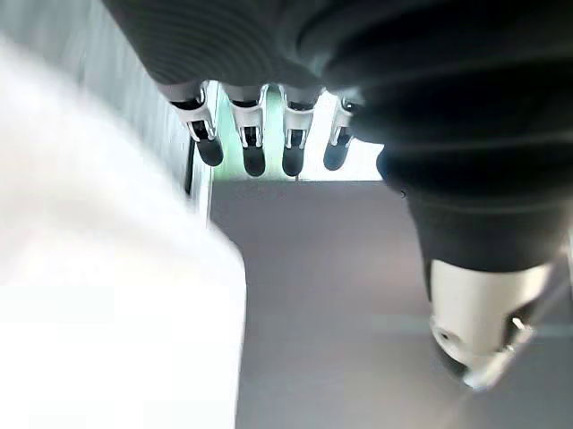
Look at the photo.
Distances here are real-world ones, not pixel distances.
how far is it point (60, 225) to point (382, 382)
Use a full sentence. Answer: A string stretched from point (60, 225) to point (382, 382) would measure 70.2 centimetres.
What's the range from the camera to point (68, 254)? Tell me briefly. Answer: In camera coordinates, point (68, 254) has a depth of 17.1 centimetres.
Estimate the distance between the camera and point (60, 225). Tell me briefly. Answer: The picture puts point (60, 225) at a depth of 16.6 centimetres.
So how far is point (68, 254) from point (64, 108)? Tell me briefly. Answer: From point (68, 254) to point (64, 108) it is 8.8 centimetres.
Depth of point (64, 108) from the viewer? Tell me briefly. Answer: From the lens, point (64, 108) is about 17.0 centimetres away.
